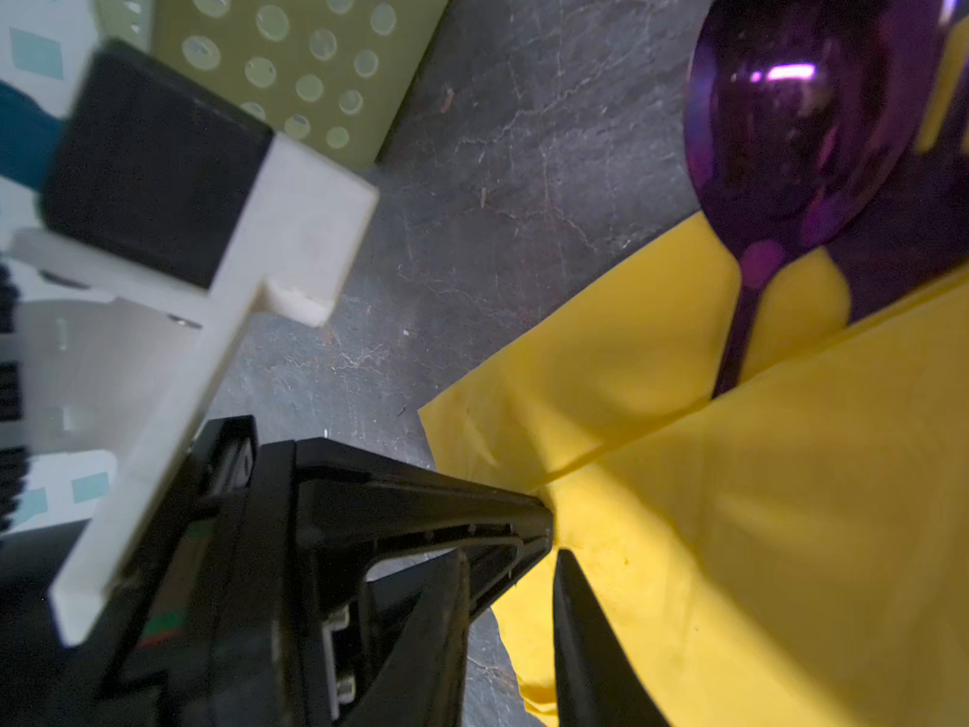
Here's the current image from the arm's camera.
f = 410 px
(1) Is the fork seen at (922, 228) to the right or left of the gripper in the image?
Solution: right
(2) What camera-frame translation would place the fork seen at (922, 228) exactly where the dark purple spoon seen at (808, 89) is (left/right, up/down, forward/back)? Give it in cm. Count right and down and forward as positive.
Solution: [-1.8, -2.7, 0.5]
